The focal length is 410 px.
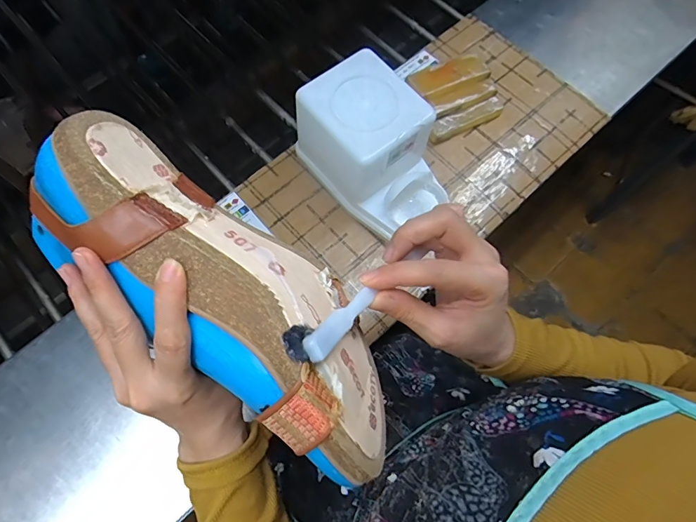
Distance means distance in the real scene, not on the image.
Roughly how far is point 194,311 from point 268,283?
4.1 centimetres

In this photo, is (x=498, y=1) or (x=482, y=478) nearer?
(x=482, y=478)

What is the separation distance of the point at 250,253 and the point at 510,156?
394 mm

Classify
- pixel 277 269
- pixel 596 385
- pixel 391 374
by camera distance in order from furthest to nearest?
pixel 391 374 → pixel 596 385 → pixel 277 269

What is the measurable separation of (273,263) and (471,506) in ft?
0.543

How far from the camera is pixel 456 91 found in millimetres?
506

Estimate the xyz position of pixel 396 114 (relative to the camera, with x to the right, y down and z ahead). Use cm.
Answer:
(4.4, -14.0, 39.8)

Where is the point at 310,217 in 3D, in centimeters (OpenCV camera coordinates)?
(-4.5, -5.0, 46.7)

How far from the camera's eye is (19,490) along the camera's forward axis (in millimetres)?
361

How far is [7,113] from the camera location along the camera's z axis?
47.9 cm

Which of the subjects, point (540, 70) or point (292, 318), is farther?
point (540, 70)

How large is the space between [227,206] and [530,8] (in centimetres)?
51.9

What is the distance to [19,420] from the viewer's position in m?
0.379

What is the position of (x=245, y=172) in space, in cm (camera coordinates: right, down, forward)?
(-21.0, -17.9, 81.7)

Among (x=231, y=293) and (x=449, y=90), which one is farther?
(x=449, y=90)

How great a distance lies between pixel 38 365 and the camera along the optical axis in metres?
0.396

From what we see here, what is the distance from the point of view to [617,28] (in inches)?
23.84

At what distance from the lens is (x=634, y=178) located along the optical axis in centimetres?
148.1

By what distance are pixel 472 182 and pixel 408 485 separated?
1.158ft

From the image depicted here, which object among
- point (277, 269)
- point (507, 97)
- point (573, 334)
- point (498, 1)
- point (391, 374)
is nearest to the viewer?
point (277, 269)

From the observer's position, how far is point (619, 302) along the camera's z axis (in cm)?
135.3

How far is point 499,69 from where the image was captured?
0.557m

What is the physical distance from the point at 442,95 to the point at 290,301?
1.250 feet
